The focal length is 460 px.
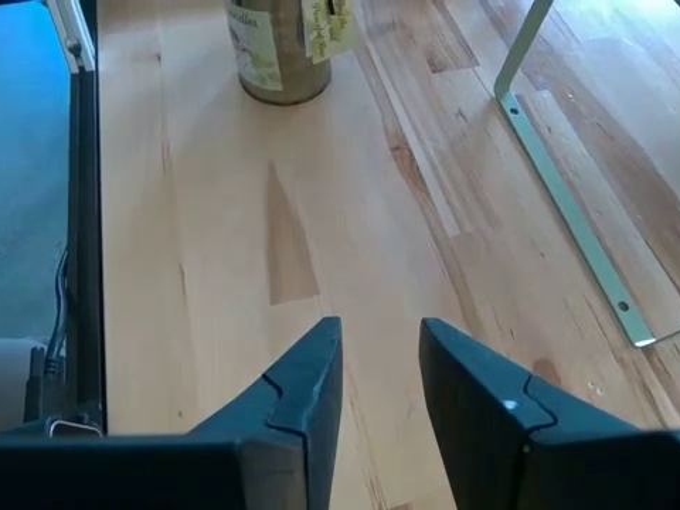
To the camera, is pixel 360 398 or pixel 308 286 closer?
pixel 360 398

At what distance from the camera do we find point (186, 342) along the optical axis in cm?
27.9

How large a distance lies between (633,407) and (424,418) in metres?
0.124

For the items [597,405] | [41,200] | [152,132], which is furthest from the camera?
[41,200]

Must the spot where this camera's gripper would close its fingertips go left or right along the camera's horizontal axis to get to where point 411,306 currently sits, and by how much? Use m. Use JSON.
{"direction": "right", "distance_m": 0.034}

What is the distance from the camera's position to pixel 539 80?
38.6cm

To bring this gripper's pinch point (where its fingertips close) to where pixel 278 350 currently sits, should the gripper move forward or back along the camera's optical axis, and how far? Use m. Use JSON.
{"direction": "forward", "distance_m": 0.169}

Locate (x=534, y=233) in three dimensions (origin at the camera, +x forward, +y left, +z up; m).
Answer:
(0.317, -0.135, 0.015)

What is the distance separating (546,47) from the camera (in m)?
0.406

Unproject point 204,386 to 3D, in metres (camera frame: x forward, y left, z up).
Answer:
(0.267, 0.079, -0.076)

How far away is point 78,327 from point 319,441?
0.265 metres

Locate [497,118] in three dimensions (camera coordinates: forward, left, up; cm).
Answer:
(36.6, -12.7, 11.0)

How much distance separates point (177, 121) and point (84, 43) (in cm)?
11.3

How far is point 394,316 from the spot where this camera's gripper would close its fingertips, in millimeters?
182

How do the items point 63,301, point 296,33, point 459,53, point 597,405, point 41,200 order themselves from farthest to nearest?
point 41,200 > point 459,53 > point 296,33 > point 63,301 > point 597,405

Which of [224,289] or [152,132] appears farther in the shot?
[152,132]

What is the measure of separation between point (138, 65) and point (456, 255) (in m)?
0.309

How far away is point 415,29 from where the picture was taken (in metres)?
0.416

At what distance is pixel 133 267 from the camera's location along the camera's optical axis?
30.3cm

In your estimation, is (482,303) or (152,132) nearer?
(482,303)

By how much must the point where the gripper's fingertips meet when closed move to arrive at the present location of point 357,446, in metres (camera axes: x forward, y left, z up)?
(0.144, 0.002, -0.087)

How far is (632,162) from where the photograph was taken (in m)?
0.347

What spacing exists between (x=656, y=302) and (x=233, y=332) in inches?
10.69

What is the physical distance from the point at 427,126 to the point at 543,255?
0.437 feet

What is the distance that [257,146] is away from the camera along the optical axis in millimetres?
350

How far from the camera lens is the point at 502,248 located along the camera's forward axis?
0.311 m

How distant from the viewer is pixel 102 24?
0.416m
